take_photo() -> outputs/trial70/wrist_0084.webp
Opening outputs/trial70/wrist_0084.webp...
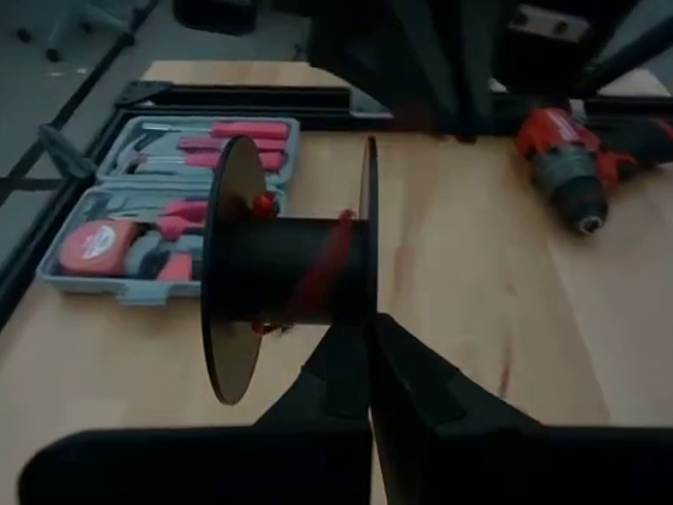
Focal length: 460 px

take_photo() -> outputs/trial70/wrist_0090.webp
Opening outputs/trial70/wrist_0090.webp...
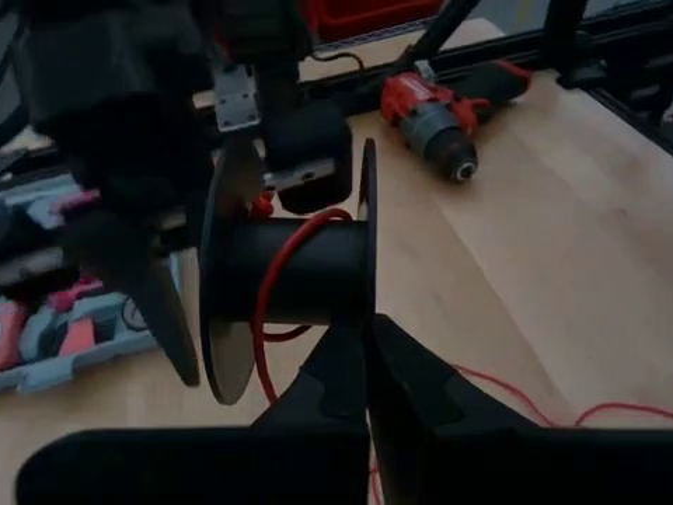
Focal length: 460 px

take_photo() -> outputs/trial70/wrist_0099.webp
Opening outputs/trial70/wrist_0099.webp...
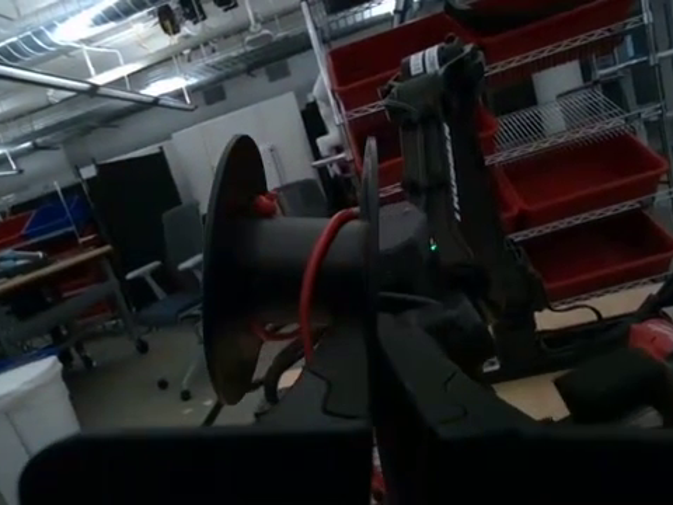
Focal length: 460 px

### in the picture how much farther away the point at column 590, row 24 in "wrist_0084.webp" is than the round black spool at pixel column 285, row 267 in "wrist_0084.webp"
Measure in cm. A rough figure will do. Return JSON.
{"answer_cm": 8}

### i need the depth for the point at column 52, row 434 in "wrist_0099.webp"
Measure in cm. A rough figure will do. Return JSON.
{"answer_cm": 209}

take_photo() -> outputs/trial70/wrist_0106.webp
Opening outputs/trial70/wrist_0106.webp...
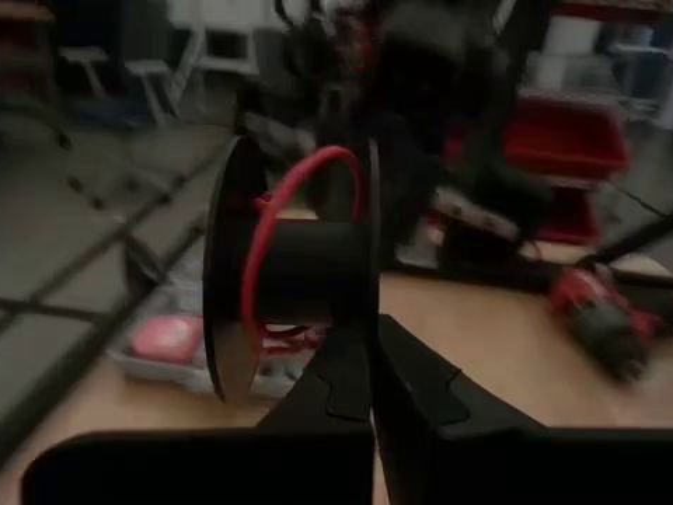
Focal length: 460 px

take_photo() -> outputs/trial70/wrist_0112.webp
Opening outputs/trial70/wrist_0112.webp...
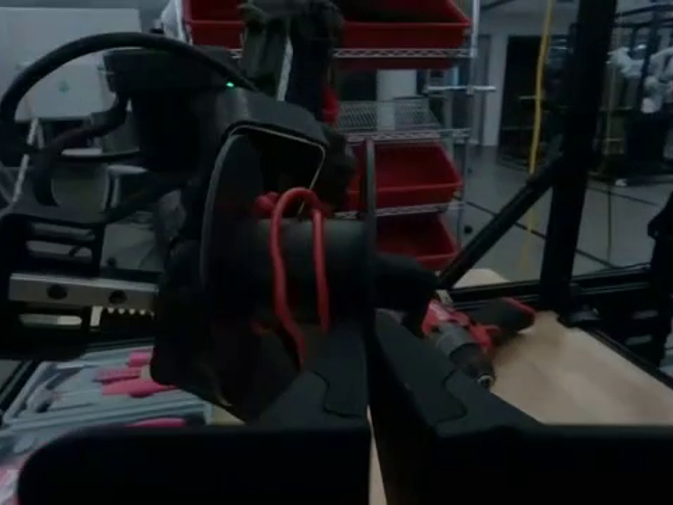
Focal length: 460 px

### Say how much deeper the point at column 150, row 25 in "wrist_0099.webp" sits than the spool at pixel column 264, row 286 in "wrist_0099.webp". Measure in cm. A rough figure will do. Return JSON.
{"answer_cm": 447}

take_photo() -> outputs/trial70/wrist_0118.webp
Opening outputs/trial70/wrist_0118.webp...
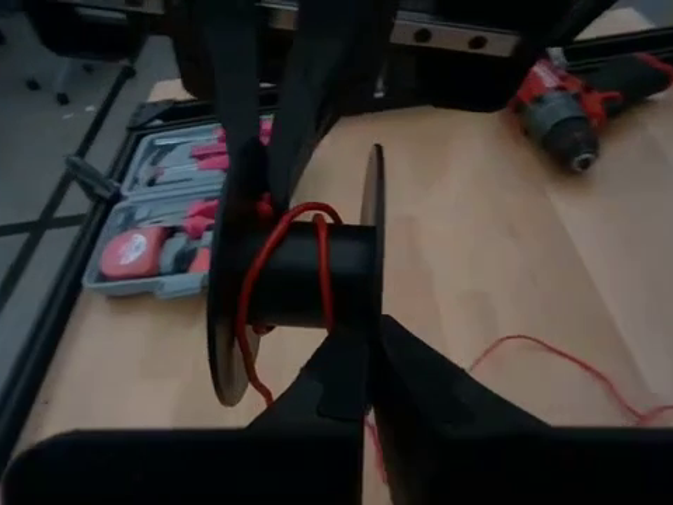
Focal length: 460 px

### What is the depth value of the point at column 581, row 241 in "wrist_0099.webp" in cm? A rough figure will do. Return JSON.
{"answer_cm": 200}

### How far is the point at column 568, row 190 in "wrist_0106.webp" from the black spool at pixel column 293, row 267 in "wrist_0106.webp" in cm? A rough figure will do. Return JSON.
{"answer_cm": 220}

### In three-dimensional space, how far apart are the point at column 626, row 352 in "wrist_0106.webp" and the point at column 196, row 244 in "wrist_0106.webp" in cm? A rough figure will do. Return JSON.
{"answer_cm": 51}

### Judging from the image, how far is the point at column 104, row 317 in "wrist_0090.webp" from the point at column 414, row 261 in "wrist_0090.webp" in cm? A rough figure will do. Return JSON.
{"answer_cm": 27}

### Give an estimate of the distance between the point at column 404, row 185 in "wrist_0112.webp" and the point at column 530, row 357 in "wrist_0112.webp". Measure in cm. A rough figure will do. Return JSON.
{"answer_cm": 163}

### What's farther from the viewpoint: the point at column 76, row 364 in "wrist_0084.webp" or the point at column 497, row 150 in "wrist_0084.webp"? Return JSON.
{"answer": "point at column 497, row 150 in \"wrist_0084.webp\""}

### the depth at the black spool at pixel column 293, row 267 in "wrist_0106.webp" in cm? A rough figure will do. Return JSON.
{"answer_cm": 12}

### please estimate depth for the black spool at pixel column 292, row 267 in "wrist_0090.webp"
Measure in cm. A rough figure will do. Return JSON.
{"answer_cm": 12}

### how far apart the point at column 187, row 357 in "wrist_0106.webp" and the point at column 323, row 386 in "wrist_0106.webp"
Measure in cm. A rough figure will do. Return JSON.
{"answer_cm": 36}

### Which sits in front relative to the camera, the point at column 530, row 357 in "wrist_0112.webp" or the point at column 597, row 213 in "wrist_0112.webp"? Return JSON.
{"answer": "point at column 530, row 357 in \"wrist_0112.webp\""}

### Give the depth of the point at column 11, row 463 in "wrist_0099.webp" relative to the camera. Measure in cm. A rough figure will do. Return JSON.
{"answer_cm": 203}

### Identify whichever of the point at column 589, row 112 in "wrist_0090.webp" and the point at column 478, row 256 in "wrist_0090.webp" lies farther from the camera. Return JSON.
{"answer": "point at column 589, row 112 in \"wrist_0090.webp\""}

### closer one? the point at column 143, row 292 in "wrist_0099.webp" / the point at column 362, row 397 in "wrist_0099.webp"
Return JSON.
{"answer": "point at column 362, row 397 in \"wrist_0099.webp\""}

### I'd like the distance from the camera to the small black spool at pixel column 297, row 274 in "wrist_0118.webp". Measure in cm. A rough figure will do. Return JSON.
{"answer_cm": 11}

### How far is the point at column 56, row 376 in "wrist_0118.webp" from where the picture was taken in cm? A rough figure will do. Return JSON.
{"answer_cm": 39}

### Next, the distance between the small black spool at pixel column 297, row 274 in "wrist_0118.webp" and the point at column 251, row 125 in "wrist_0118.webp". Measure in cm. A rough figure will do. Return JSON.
{"answer_cm": 4}

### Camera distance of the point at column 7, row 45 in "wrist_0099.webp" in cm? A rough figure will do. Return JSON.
{"answer_cm": 368}

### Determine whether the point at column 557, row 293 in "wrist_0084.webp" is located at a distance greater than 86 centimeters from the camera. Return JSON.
{"answer": false}

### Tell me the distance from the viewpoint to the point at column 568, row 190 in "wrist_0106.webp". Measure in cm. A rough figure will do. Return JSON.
{"answer_cm": 203}

